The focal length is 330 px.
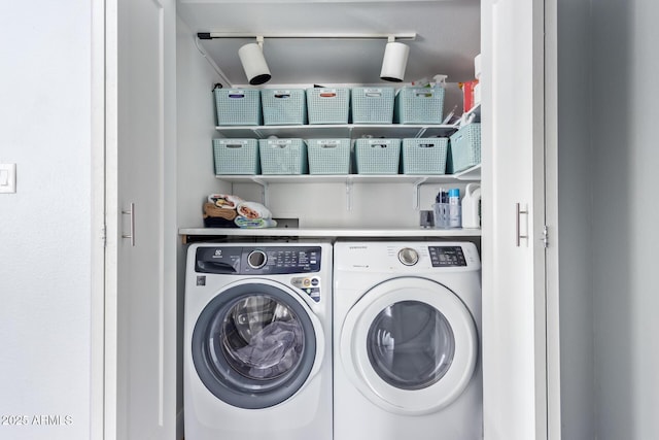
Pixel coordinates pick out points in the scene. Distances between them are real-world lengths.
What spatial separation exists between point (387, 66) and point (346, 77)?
20.8 inches

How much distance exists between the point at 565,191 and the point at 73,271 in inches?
68.3

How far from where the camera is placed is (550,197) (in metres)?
0.86

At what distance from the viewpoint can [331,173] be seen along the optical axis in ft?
6.55

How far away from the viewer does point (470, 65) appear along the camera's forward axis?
6.89 feet

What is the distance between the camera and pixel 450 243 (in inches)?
61.8

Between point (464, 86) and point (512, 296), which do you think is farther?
point (464, 86)

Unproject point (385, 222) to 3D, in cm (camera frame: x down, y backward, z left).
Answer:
(1, -236, -40)

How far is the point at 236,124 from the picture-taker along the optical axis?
77.0 inches

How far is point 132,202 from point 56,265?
38 cm

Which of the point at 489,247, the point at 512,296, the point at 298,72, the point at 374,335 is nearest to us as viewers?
the point at 512,296

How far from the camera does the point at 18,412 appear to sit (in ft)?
3.73

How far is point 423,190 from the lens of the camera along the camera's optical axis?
7.76ft

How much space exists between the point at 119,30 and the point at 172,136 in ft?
1.61

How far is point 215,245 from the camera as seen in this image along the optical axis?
1558mm

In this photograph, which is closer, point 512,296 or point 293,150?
point 512,296

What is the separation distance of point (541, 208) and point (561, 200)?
1.33 ft

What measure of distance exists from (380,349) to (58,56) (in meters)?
1.67

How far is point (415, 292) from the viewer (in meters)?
1.44

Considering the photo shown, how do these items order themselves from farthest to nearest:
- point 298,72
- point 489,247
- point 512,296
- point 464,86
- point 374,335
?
point 298,72, point 464,86, point 374,335, point 489,247, point 512,296

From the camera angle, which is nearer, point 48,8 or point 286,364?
point 48,8

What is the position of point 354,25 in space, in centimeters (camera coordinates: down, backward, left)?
(-99, -169, -13)

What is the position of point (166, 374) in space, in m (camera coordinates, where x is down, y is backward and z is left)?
(0.62, -1.33, 0.65)
